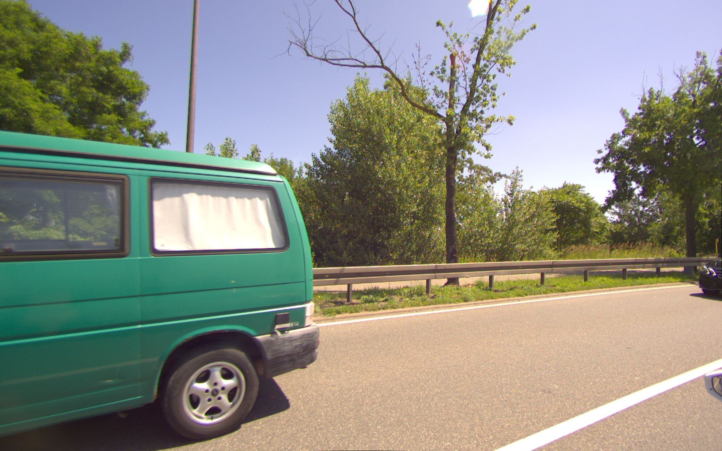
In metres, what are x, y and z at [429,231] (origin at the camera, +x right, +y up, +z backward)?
(2.60, -0.13, -14.74)

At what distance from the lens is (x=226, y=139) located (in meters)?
13.1

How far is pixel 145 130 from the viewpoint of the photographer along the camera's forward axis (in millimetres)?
17020

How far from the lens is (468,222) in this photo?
16.9m

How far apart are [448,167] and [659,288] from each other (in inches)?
257

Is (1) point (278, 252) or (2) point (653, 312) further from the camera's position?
(2) point (653, 312)

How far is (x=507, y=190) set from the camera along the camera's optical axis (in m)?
18.5

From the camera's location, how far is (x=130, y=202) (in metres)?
2.40

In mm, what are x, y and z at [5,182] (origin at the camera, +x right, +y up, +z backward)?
(-2018, 250, -2082)

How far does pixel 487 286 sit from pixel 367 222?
7.13 metres

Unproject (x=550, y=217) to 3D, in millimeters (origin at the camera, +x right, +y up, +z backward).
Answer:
(10979, 601, -21731)

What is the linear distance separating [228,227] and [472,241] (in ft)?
52.9

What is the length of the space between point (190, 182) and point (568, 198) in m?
25.7

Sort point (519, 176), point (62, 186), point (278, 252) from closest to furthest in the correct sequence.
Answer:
point (62, 186) → point (278, 252) → point (519, 176)

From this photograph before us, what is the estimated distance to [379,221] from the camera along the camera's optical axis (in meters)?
14.1

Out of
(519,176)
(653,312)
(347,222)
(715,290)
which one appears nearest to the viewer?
(347,222)

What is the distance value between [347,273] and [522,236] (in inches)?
694

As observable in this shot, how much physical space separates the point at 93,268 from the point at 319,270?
149 centimetres

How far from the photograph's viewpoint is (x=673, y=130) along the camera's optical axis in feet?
45.5

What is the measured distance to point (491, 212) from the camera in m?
17.5

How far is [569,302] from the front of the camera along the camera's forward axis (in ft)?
25.3

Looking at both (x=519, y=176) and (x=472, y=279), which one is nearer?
(x=472, y=279)

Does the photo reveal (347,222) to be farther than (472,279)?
No
